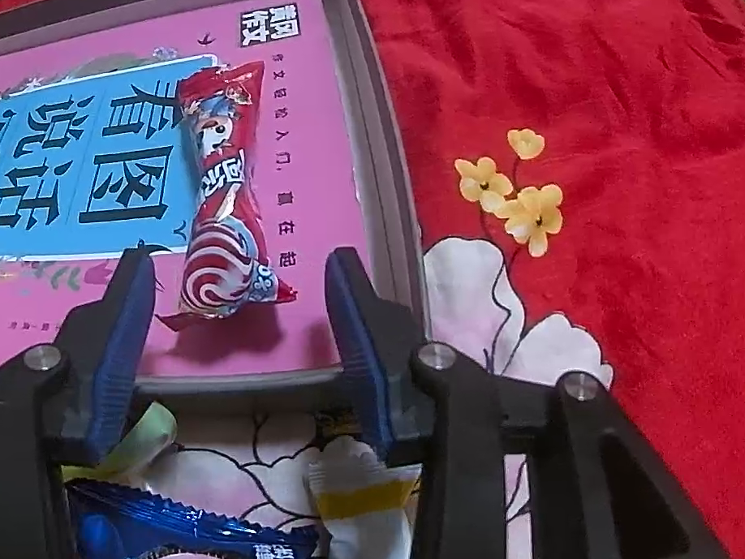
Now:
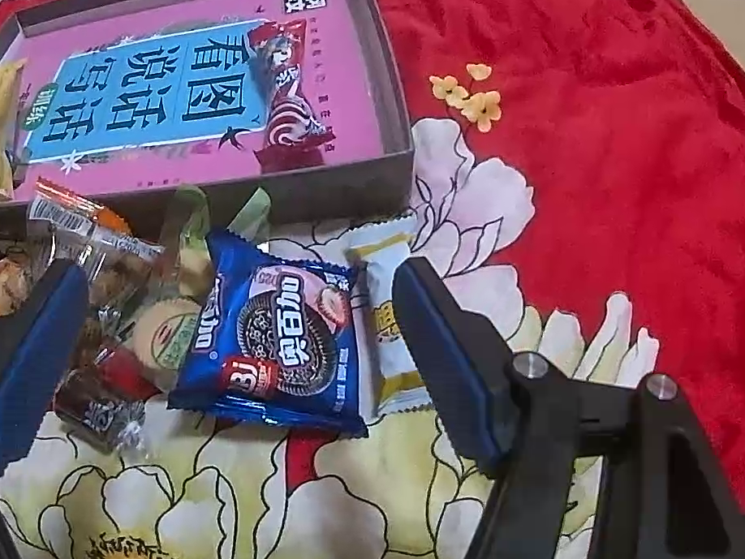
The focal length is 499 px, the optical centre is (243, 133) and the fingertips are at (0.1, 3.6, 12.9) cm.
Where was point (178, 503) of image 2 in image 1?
out of view
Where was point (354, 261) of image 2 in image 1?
[314, 510]
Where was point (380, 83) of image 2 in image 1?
[377, 176]
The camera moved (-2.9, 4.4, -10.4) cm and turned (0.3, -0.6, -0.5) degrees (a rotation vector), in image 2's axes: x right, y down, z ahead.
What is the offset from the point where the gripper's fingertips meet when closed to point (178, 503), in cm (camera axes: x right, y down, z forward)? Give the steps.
Match in image 1: out of view, so can't triangulate
Estimated depth ≈ 14.6 cm
Right of the camera ≈ -2.4 cm
Down from the camera ≈ 13.7 cm
From the fingertips = (right, down, depth) - fingertips = (-2.4, 13.7, 14.6) - (0.1, 3.6, 12.9) = (-2.5, 10.1, 1.7) cm
Between the fingers? no
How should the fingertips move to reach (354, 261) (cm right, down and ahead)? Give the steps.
Match in image 1: (314, 510)
Lens distortion: too large to triangulate
Estimated depth ≈ 20.6 cm
Right of the camera ≈ 4.8 cm
Down from the camera ≈ 5.5 cm
From the fingertips = (right, down, depth) - fingertips = (4.8, 5.5, 20.6) - (0.1, 3.6, 12.9) = (4.7, 1.9, 7.7) cm
Between the fingers? no
